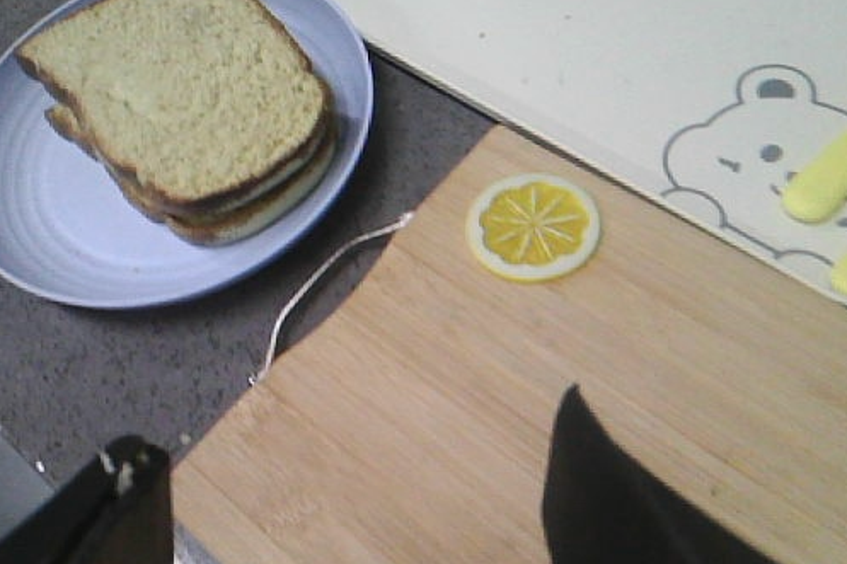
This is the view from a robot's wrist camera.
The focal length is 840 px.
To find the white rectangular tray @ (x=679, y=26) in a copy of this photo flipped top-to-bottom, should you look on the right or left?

Right.

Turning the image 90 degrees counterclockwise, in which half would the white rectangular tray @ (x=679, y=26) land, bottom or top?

Top.

